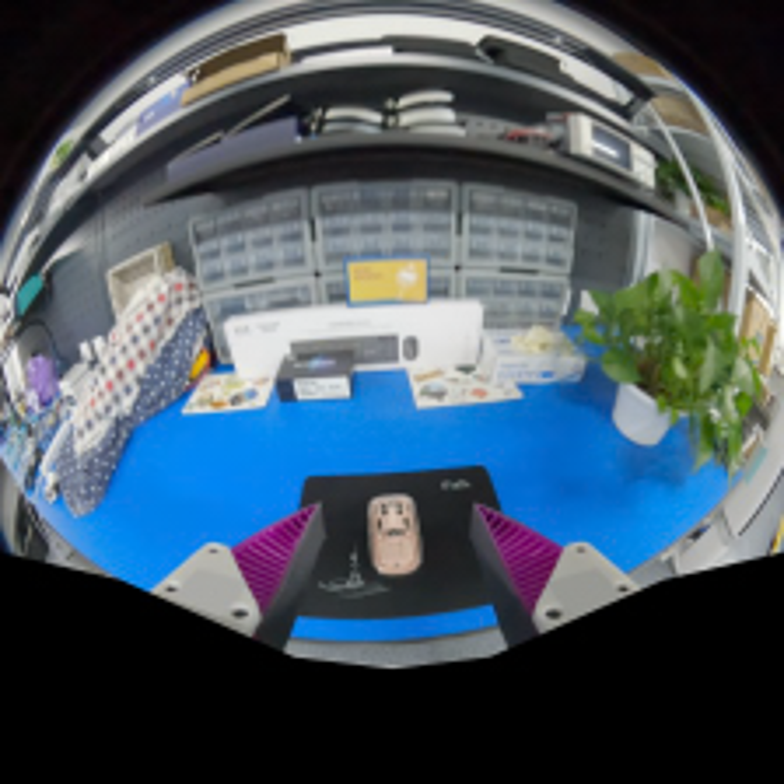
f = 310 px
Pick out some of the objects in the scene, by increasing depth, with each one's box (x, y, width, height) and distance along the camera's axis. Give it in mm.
1. black mat: [298, 469, 202, 151], 284 mm
2. pink toy car: [368, 494, 56, 84], 328 mm
3. yellow box: [346, 259, 81, 45], 546 mm
4. small black box: [276, 350, 78, 52], 552 mm
5. cardboard box: [480, 329, 104, 56], 570 mm
6. illustrated white card: [410, 368, 112, 42], 602 mm
7. illustrated white card: [182, 374, 91, 39], 604 mm
8. white electronic device: [224, 301, 259, 77], 618 mm

